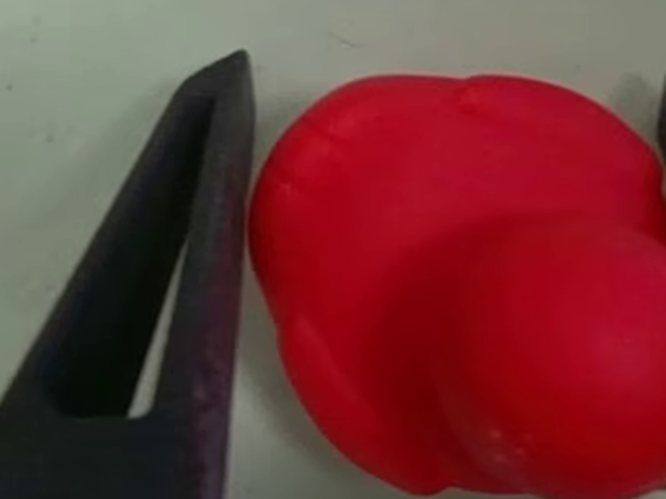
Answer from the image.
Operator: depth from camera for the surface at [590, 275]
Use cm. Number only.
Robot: 10
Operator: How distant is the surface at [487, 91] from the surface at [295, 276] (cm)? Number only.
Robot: 3
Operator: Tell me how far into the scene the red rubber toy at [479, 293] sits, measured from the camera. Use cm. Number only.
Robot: 10
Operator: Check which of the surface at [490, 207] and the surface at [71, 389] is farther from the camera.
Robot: surface at [490, 207]
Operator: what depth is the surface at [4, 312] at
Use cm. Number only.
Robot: 13
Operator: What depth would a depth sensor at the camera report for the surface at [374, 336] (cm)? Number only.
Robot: 12
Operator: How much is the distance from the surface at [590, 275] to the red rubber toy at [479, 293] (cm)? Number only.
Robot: 1
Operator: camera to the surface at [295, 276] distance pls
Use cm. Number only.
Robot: 12
